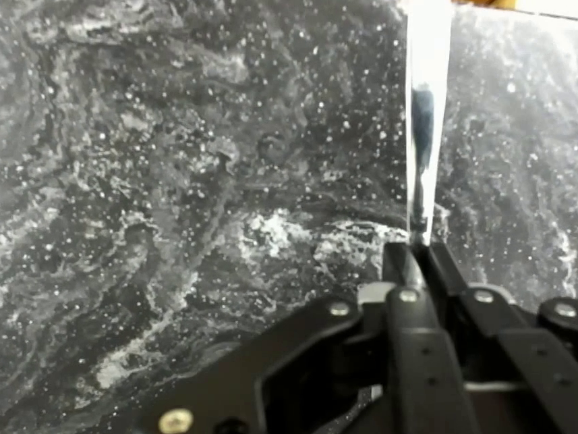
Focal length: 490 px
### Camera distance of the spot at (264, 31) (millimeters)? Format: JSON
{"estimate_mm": 199}

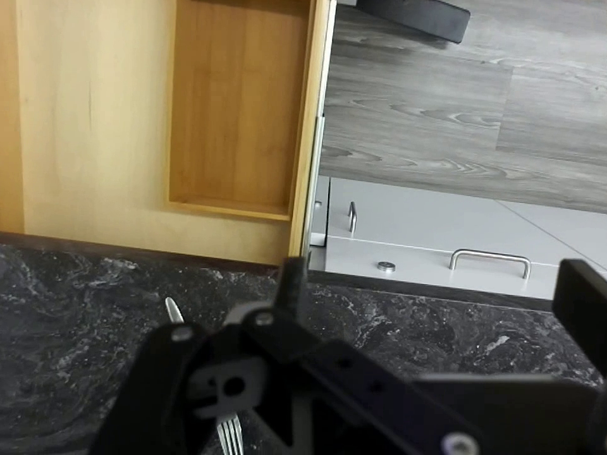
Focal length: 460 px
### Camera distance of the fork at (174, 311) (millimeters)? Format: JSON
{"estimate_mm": 500}

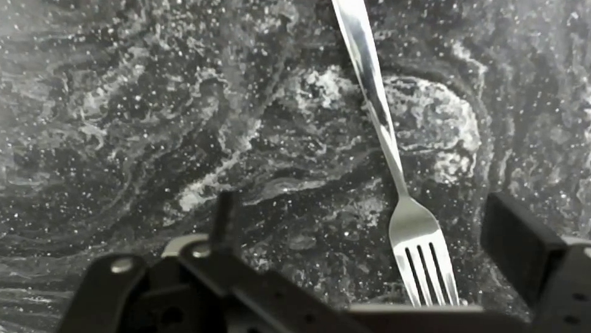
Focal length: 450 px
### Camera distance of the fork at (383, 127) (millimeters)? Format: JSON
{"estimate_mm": 215}

